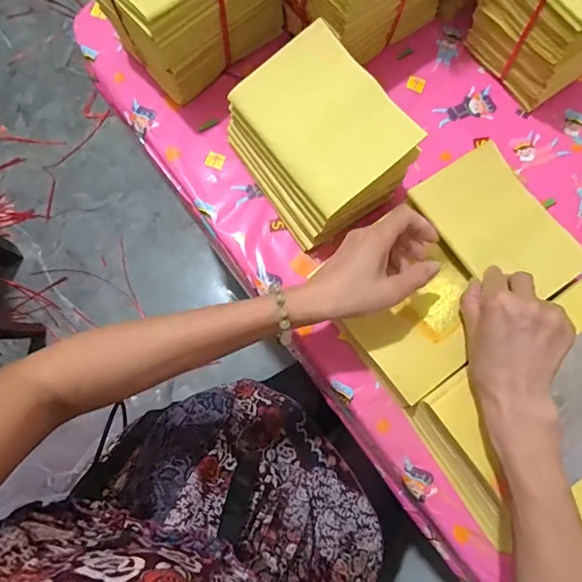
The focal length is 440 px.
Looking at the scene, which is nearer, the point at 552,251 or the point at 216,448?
the point at 552,251

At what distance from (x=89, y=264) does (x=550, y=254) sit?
1.150 m

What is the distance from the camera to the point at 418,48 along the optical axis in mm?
538

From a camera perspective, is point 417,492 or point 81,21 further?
point 81,21

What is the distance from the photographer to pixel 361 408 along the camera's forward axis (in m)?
0.452

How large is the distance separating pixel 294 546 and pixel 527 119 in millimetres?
561

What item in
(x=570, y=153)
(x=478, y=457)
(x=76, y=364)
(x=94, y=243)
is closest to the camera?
(x=76, y=364)

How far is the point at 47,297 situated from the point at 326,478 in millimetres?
966

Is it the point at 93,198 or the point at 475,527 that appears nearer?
the point at 475,527

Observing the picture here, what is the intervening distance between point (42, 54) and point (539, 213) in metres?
1.515

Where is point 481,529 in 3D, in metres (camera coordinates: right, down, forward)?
(0.179, 0.224, 0.415)

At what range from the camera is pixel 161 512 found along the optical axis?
0.446 meters

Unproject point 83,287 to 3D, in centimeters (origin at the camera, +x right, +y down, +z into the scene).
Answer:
(-57.9, -1.1, 122.4)

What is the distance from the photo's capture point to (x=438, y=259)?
0.439 meters

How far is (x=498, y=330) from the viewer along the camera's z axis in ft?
1.132

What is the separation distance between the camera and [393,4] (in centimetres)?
46.4

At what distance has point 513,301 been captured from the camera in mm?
335

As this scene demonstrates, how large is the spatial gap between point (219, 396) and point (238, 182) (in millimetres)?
310

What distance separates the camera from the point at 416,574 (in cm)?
93.1

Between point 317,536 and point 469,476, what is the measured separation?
0.257m

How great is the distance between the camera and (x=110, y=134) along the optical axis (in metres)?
1.268

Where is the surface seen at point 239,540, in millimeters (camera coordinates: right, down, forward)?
(-52, 251, 443)

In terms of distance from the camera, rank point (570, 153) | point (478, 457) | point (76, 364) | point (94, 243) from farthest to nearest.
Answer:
point (94, 243) > point (570, 153) > point (478, 457) > point (76, 364)
